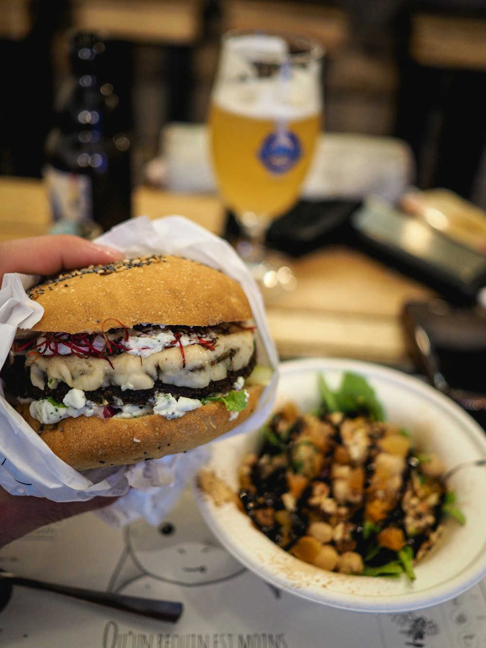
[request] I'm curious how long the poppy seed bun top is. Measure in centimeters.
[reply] 10.4 centimetres.
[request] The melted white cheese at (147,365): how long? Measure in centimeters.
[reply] 10.6 centimetres.
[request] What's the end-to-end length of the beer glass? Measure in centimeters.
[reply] 19.0 centimetres.
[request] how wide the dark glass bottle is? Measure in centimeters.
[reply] 6.1 centimetres.
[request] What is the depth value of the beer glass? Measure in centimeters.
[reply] 59.1 centimetres.
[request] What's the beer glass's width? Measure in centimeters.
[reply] 7.6 centimetres.
